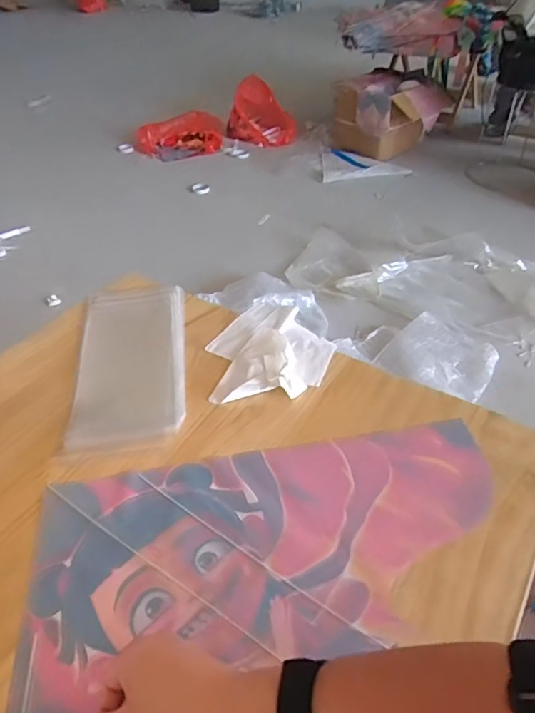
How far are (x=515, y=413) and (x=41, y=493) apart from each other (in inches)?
51.92

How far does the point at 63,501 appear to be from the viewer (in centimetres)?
59.1

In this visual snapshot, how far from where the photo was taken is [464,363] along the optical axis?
1.363 m

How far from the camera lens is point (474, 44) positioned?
195.0 centimetres

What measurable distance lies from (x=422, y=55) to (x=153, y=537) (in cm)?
228.2

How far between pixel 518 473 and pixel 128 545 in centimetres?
44.9

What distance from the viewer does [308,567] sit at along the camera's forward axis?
533mm

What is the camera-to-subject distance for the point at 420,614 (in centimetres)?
49.0

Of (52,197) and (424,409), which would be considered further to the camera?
(52,197)

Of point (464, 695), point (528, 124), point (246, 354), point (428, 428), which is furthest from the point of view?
point (528, 124)

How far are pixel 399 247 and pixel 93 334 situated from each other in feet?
3.985

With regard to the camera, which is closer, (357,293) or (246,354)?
(246,354)

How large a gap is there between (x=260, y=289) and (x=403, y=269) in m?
0.455

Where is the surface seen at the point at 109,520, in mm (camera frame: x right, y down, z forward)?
(-177, 183, 574)

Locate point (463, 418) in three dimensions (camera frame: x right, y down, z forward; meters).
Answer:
(0.257, 0.081, 0.675)

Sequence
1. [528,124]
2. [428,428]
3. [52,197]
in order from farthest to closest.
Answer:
[52,197], [528,124], [428,428]

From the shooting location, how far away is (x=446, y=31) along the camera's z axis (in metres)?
2.001

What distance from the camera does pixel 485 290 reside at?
155.7 centimetres

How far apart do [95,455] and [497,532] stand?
46.9 cm

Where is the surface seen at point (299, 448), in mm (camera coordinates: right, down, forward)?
(41, 116, 646)

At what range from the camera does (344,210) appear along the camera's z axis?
6.877ft

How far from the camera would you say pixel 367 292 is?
5.446ft

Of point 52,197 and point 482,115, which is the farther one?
point 52,197
